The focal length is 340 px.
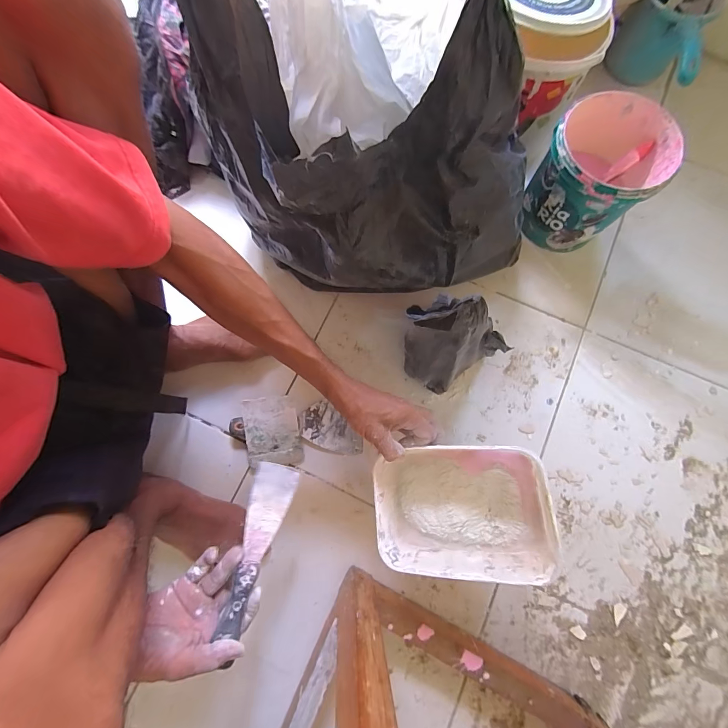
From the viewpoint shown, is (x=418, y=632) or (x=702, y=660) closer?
(x=418, y=632)

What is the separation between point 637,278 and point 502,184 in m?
0.371

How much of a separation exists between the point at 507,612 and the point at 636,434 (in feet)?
1.102

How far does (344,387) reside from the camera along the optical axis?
38.4 centimetres

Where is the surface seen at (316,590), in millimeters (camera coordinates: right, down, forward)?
(-69, 328, 489)

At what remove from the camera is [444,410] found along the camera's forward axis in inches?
21.21

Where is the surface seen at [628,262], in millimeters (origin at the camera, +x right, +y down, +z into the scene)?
(463, -178, 592)

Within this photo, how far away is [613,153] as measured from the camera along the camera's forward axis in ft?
1.790

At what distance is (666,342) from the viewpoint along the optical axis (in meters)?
0.565

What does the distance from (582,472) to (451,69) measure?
54.8cm

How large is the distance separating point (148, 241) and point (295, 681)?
1.863 feet

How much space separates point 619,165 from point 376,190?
1.344 feet

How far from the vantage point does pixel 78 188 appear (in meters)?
0.207

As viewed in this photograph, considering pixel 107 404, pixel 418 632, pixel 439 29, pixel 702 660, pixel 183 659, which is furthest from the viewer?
pixel 702 660

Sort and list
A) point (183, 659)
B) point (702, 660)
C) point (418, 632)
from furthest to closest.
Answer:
point (702, 660)
point (418, 632)
point (183, 659)

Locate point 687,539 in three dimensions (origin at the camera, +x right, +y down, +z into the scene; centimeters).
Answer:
(48.5, 26.4, 50.6)

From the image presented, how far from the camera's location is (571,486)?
51.8 cm

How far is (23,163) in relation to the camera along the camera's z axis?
0.182 m

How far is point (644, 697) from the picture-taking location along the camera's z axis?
463 mm

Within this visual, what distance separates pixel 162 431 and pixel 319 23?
0.557m

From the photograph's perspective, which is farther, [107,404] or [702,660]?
[702,660]

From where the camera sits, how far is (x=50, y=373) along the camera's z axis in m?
0.255

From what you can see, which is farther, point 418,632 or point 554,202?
point 554,202
